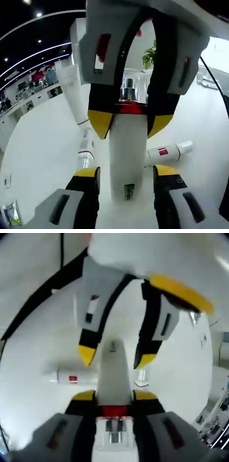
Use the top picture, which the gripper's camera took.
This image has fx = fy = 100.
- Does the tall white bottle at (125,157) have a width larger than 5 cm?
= no
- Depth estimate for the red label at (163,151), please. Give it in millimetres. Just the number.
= 159
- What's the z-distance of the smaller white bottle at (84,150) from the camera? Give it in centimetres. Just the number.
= 18
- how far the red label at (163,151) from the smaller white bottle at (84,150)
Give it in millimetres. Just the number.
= 148
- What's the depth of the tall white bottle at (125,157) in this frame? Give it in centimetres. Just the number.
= 10
